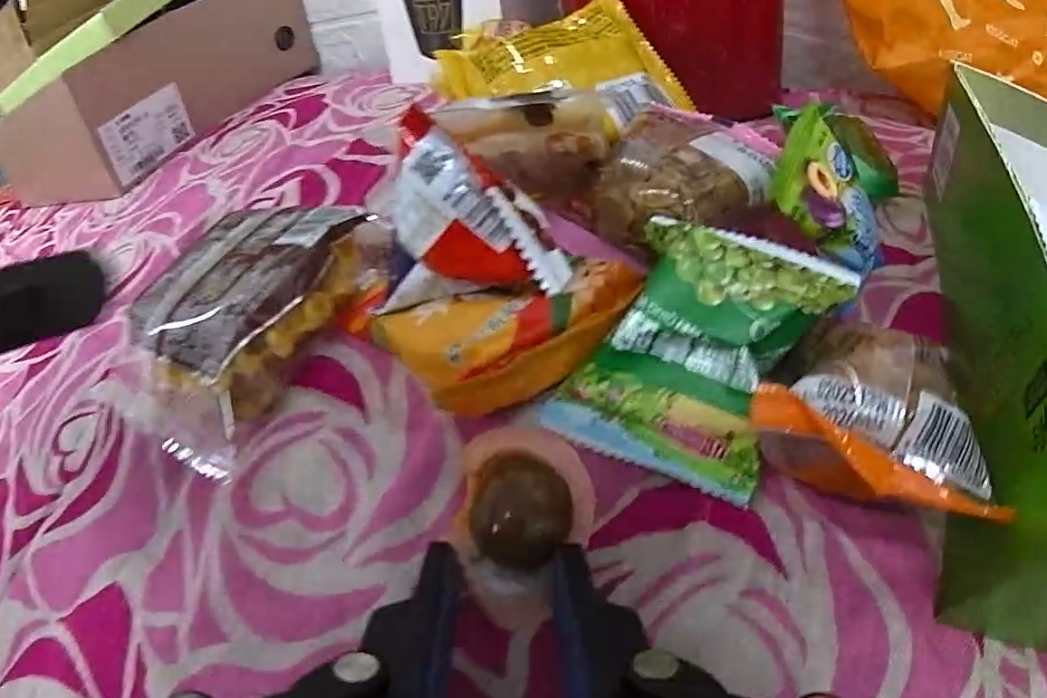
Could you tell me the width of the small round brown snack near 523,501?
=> approximately 2.2 cm
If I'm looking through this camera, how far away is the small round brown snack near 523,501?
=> approximately 11.7 cm
